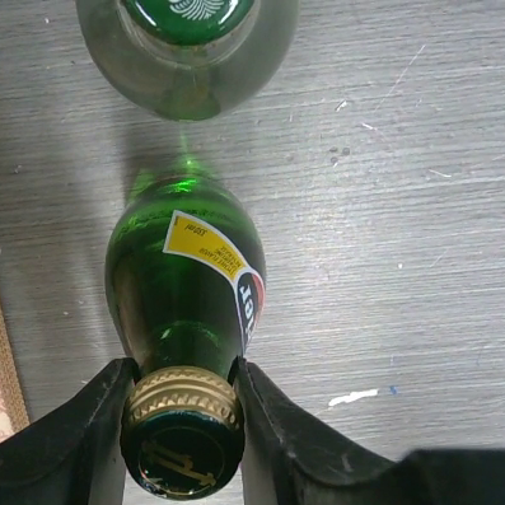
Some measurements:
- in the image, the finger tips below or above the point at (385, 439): above
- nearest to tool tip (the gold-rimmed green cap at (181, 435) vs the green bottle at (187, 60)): the gold-rimmed green cap
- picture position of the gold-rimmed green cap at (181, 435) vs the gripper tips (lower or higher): lower
